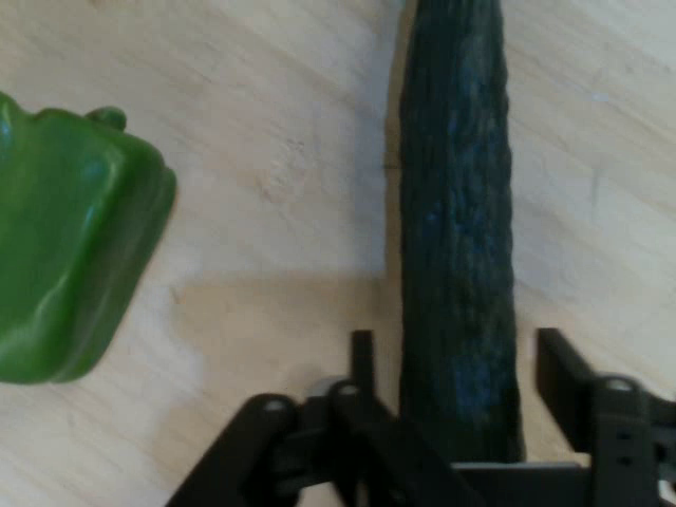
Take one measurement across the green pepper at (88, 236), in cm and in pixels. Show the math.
Physical size: about 8.3 cm
Edge pixels: (88, 114), (88, 372)
Apparent size = 372 - 114 = 258 px
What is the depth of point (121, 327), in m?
0.216
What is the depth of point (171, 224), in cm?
22.0
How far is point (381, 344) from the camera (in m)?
0.217
